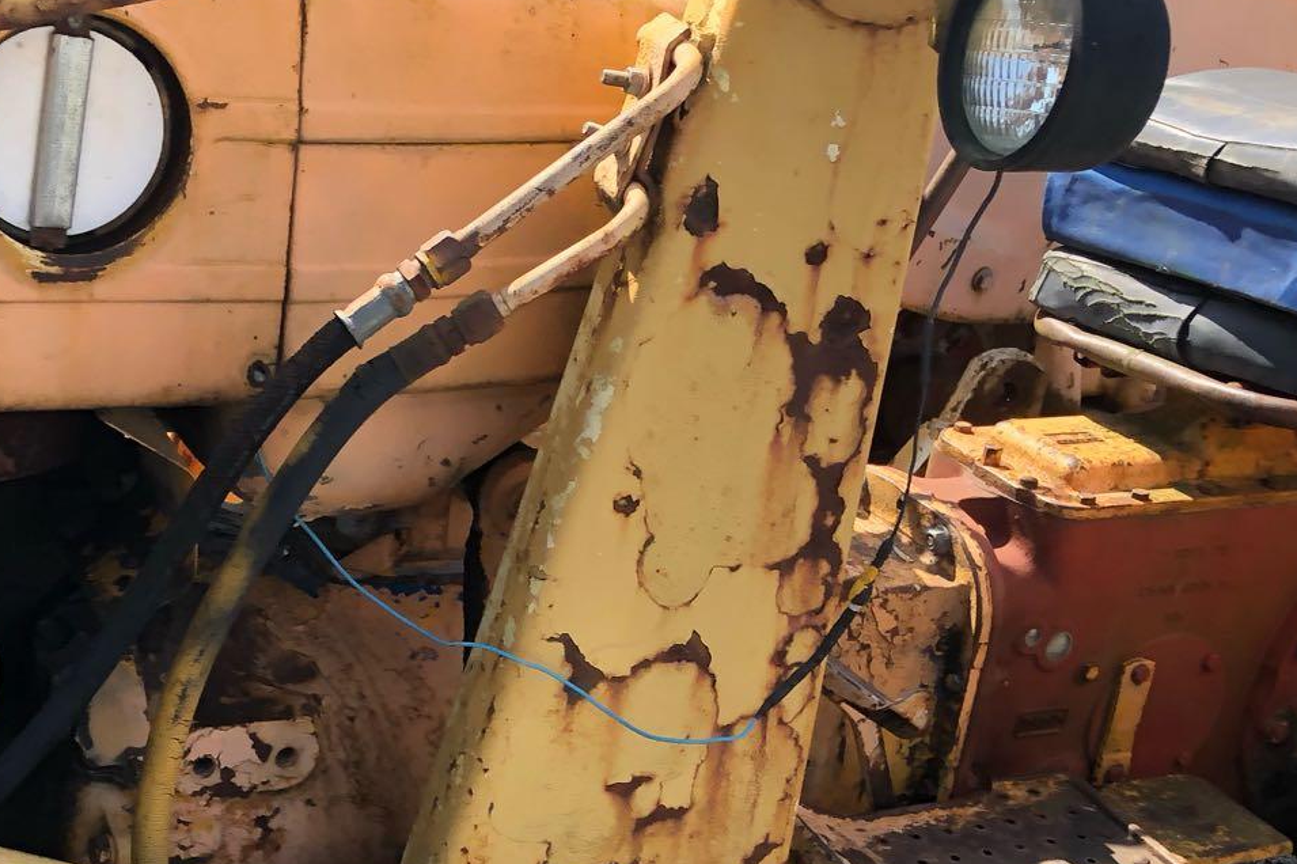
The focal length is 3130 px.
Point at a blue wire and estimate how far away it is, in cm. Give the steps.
Location: (499, 651)
Edges: (298, 526), (738, 738)
Apparent span = sqrt((738 - 298)^2 + (738 - 526)^2) = 488 px
True span ≈ 34.3 cm
Depth = focal length * true span / apparent span = 3130 * 34.3 / 488 = 220.0 cm
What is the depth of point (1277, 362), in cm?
251.3
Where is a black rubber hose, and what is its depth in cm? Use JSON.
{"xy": [145, 580], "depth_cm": 208.6}
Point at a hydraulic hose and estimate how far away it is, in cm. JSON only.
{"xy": [227, 605], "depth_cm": 208.2}
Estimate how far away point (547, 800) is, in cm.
216.0
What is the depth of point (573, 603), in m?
2.114
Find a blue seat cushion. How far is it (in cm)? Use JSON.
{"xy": [1289, 241], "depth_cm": 250.0}
